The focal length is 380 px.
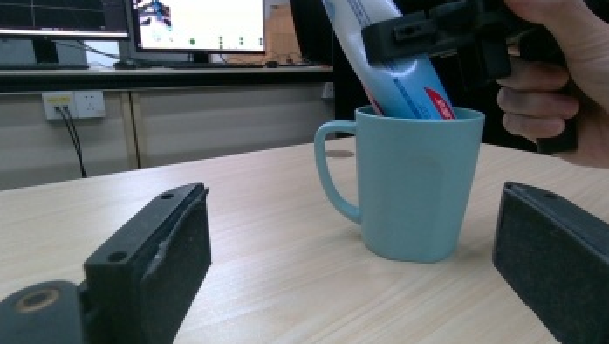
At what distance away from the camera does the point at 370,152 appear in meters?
0.247

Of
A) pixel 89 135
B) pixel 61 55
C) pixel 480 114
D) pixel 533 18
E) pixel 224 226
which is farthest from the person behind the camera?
pixel 61 55

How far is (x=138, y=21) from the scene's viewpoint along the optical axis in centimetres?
160.5

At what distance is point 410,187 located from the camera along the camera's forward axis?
0.796 feet

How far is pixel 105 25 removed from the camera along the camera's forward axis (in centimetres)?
156.0

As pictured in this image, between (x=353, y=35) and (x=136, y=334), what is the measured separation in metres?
0.224

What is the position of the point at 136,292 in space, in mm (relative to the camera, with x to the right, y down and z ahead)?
(-27, 19, 61)

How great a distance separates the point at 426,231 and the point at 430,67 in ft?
0.354

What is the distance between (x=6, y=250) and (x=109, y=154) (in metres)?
1.193

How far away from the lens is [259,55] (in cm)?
188.4

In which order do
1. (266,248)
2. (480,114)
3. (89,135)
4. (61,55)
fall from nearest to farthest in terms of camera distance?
(480,114) < (266,248) < (89,135) < (61,55)

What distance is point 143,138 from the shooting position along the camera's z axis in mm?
1438

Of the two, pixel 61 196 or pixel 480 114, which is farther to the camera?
pixel 61 196

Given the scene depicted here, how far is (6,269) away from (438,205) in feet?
0.955

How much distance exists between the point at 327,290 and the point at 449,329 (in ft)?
0.237

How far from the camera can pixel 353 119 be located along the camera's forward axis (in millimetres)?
1478

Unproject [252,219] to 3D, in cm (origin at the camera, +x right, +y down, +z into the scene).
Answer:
(-4.6, 4.2, 33.4)

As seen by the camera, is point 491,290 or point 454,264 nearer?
point 491,290

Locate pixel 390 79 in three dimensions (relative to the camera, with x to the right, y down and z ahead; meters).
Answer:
(0.054, -0.058, 0.240)

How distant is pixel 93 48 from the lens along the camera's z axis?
164.1 cm

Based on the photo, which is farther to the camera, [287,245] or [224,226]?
[224,226]

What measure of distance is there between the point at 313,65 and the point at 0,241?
4.675 feet

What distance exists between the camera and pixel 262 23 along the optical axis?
184.7cm
